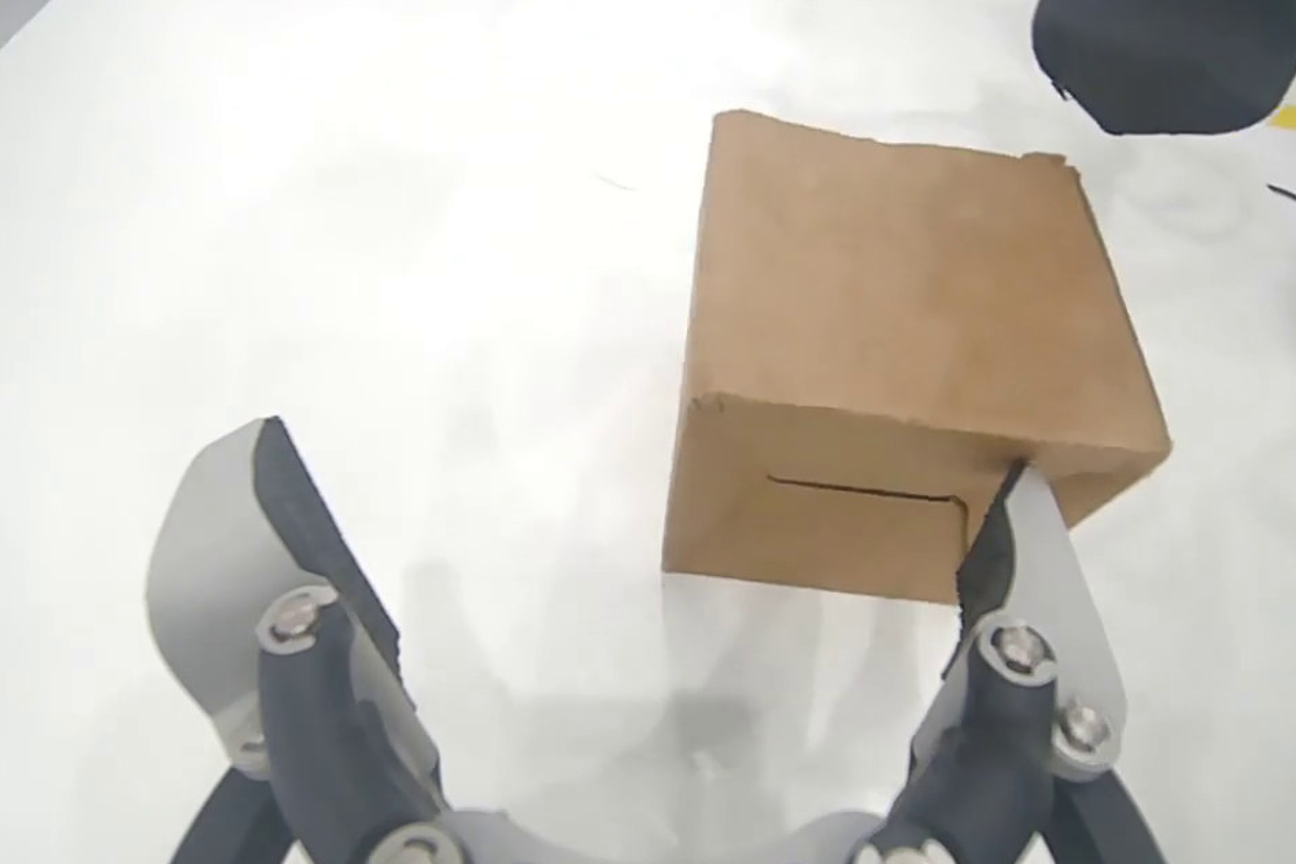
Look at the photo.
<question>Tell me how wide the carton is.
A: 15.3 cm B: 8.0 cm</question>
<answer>B</answer>
